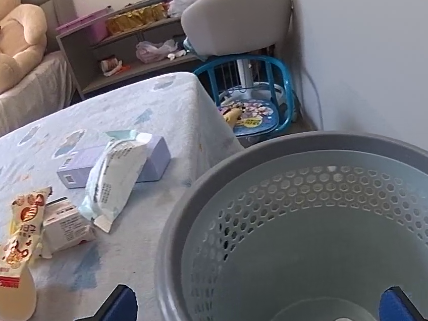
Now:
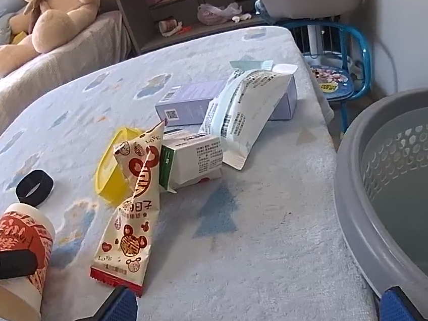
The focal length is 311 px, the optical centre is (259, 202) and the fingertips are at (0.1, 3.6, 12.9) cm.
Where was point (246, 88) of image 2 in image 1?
[111, 160]
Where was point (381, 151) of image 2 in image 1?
[231, 206]
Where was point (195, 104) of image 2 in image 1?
[84, 170]
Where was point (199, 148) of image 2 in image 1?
[62, 223]
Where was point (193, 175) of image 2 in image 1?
[64, 242]
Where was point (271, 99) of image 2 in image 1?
[135, 166]
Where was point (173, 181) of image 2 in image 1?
[48, 248]
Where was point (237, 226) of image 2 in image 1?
[98, 283]
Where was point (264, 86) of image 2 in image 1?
[127, 156]
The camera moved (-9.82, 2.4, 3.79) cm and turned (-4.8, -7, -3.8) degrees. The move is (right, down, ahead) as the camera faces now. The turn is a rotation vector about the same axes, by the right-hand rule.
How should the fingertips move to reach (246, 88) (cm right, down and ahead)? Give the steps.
Match in image 1: (111, 160)
Lens distortion: too large to triangulate
Estimated depth ≈ 25.8 cm
Right of the camera ≈ -1.1 cm
Down from the camera ≈ -9.9 cm
Offset = (right, down, depth) − fingertips = (-1.1, -9.9, 25.8) − (0.1, 3.6, 12.9) = (-1.2, -13.5, 12.9) cm
Is that point where the fingertips would close? no
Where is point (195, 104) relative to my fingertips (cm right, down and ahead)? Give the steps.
Match in image 1: (84, 170)
Lens distortion: too large to triangulate
Estimated depth ≈ 31.2 cm
Right of the camera ≈ -6.8 cm
Down from the camera ≈ -10.3 cm
Offset = (right, down, depth) − fingertips = (-6.8, -10.3, 31.2) − (0.1, 3.6, 12.9) = (-6.9, -13.9, 18.3) cm
Is that point where the fingertips would close? no
